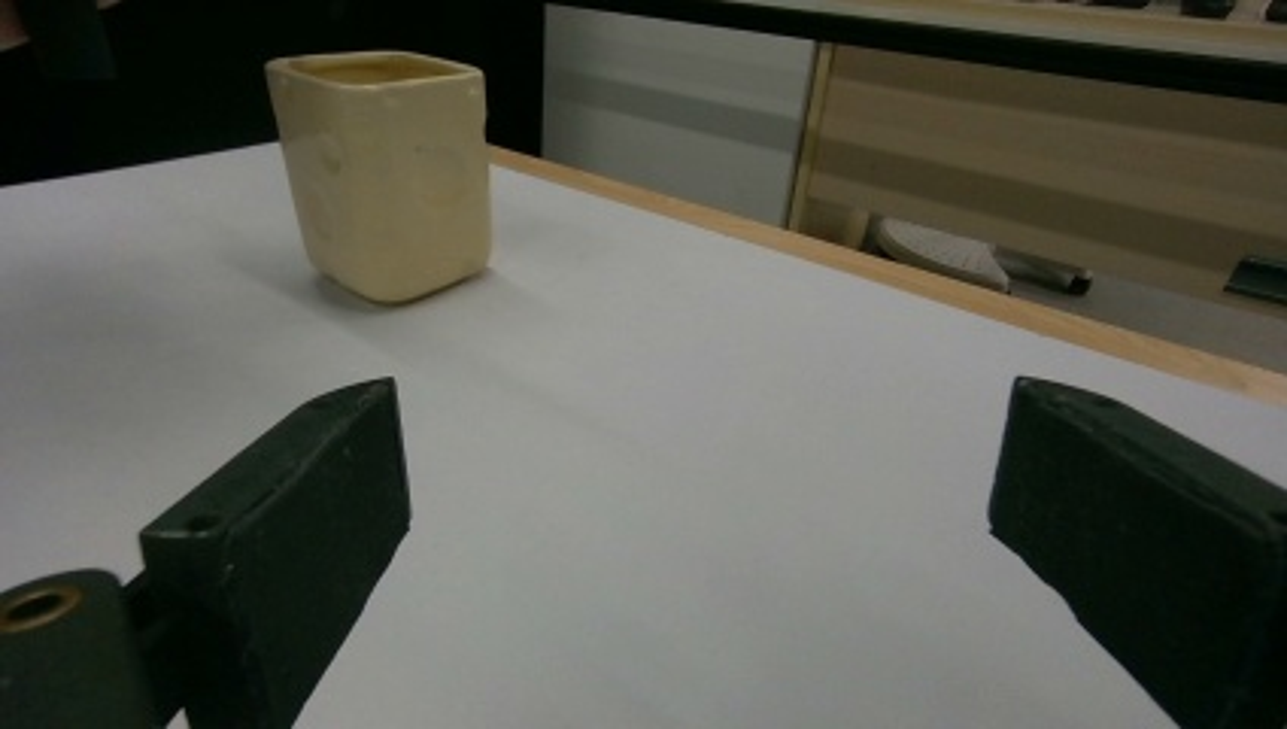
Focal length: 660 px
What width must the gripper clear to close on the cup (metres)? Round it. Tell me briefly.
The span of the cup from edge to edge is 0.10 meters.
